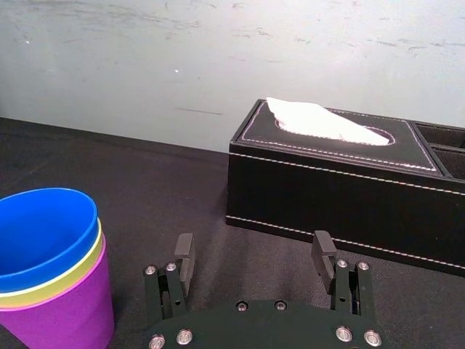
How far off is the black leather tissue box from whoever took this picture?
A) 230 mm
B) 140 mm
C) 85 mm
A)
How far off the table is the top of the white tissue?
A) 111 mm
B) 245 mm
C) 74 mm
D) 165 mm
A)
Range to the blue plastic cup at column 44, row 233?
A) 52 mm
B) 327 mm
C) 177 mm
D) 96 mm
C)
